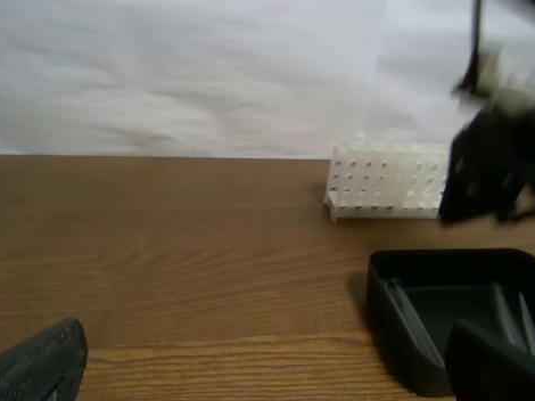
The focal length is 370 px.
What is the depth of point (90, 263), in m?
0.374
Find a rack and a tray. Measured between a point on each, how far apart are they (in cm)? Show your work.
Rack: at (385, 181), depth ≈ 48.3 cm
Tray: at (406, 330), depth ≈ 28.1 cm
Offset in the image plane ≈ 13.7 cm
Depth offset = 48.3 − 28.1 = 20.2 cm
Total distance = √(offset in the image plane² + depth offset²) = √(13.7² + 20.2²) = 24.4 cm
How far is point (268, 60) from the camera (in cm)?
56.7
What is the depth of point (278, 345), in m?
0.306
